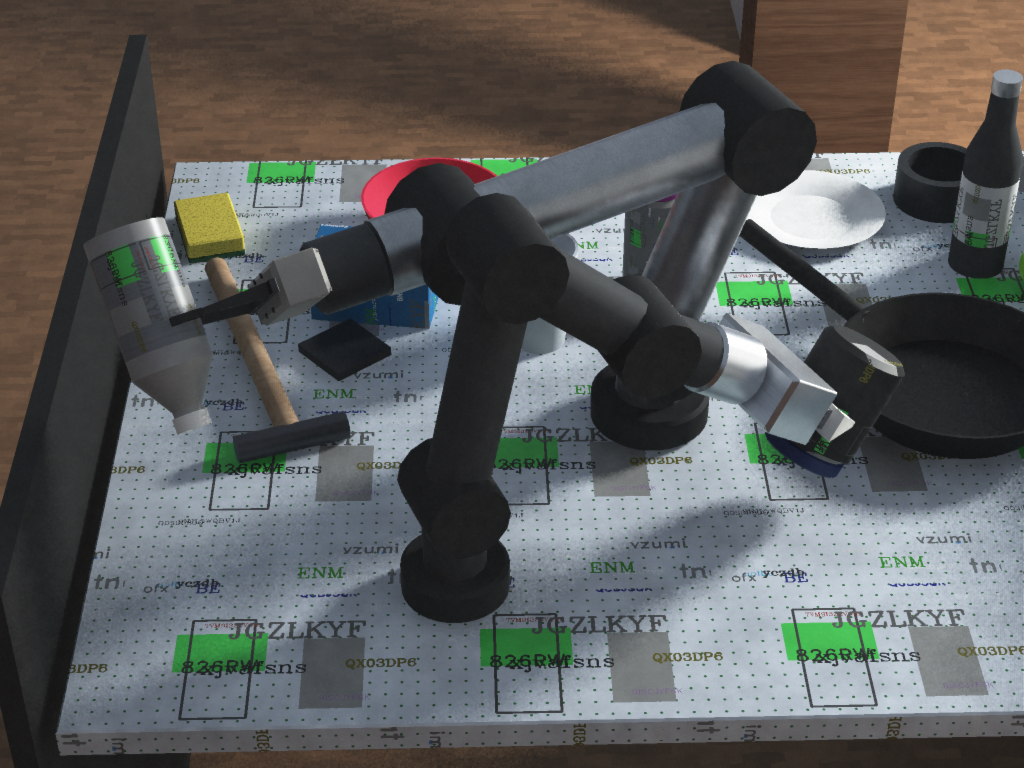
- Need the closer of the spot at [129, 552] and the bottle @ [989, 185] to the camera.
- the spot at [129, 552]
- Give the depth of the tile @ [344, 349] relative to the camera.
- 2.01 metres
- Which of these two is further from the camera: the spot at [407, 463], the pan @ [938, 357]?
- the pan @ [938, 357]
